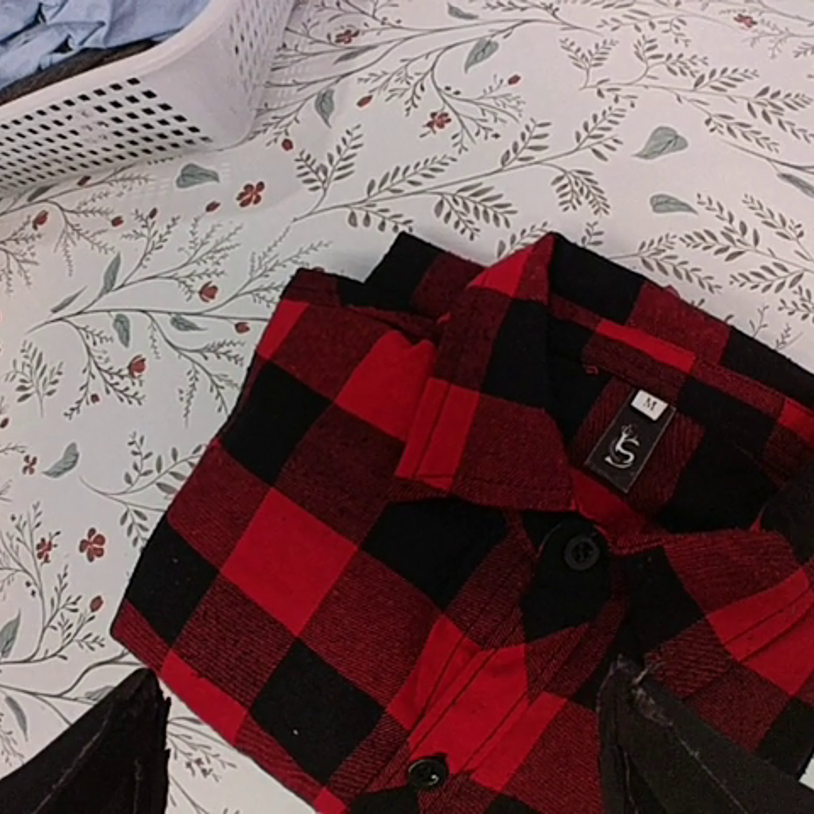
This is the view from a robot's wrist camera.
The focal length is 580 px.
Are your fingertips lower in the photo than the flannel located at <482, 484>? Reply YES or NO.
YES
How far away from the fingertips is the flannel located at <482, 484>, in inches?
about 3.7 in
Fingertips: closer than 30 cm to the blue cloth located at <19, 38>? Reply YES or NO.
NO
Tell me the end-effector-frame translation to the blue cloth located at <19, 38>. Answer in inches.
9.8 in to the left, 7.6 in up, 12.4 in forward
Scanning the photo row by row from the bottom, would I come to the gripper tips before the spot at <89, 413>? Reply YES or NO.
YES
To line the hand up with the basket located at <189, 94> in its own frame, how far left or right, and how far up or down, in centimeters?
9.0 cm to the left, 11.9 cm up
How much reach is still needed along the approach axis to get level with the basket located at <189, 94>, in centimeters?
about 22.1 cm
